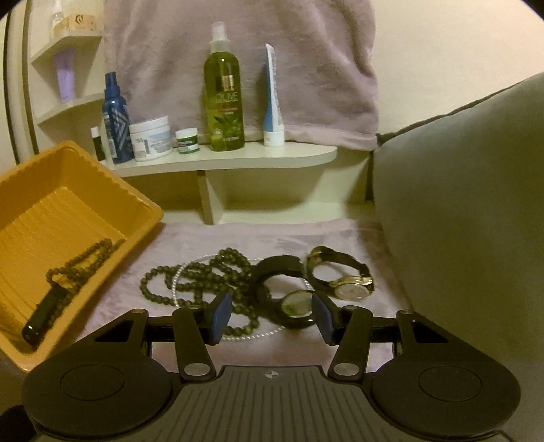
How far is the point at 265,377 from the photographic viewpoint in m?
0.053

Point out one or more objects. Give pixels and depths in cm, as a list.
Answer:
- curved shelf [237, 159]: 28.4 cm
- olive spray bottle [224, 98]: 27.7 cm

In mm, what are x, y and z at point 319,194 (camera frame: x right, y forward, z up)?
(82, 389, 61)

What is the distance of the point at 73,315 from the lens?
0.167 meters

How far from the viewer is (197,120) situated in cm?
33.7

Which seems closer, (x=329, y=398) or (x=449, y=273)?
(x=329, y=398)

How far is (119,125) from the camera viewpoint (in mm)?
309

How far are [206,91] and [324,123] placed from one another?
0.161 m

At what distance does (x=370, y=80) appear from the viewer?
0.276m

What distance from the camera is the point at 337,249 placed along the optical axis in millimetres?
275

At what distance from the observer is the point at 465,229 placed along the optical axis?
0.137 m

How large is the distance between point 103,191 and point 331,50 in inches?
14.27

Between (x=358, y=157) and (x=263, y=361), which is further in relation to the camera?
(x=358, y=157)

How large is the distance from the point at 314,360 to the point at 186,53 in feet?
1.300

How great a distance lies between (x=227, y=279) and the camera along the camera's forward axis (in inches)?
9.38

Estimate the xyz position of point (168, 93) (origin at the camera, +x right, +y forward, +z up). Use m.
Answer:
(-0.148, 0.315, 0.208)

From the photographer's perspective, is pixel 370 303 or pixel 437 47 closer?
pixel 370 303

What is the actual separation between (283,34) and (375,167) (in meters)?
0.218
